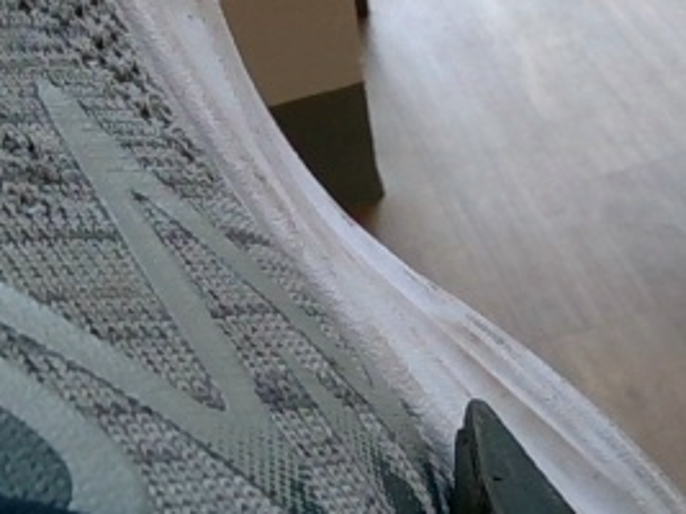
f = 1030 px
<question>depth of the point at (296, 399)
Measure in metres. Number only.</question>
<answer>0.083</answer>
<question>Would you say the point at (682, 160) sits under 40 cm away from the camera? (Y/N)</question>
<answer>N</answer>
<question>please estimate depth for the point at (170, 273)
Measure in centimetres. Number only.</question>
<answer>8.8</answer>
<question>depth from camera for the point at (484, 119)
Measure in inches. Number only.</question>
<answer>36.4</answer>
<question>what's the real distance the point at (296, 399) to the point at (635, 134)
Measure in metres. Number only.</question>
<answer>0.856</answer>
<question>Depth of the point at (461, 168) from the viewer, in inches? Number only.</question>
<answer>34.7</answer>
